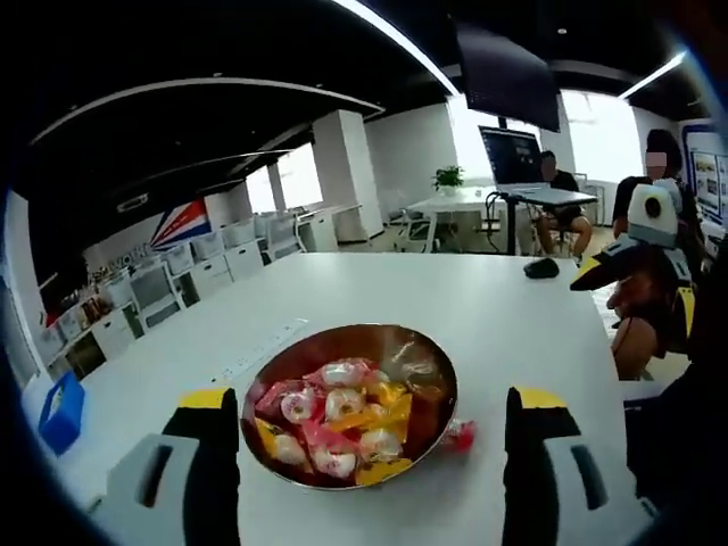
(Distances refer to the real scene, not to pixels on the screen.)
The distance from the point at [413, 197] to the point at [510, 218] is 13.5 feet.
The point at [271, 207] and the point at [493, 314] are 20.3 feet apart.
From the camera's viewpoint, the farther of the point at [316, 215] and the point at [493, 314] is the point at [316, 215].
Of the point at [510, 218] and the point at [271, 207], the camera is farther from the point at [271, 207].
The point at [413, 197] has a depth from the camera of 15.4 feet.
The direct distance between the point at [408, 323] and the point at [302, 231] works out to 8.7 feet.
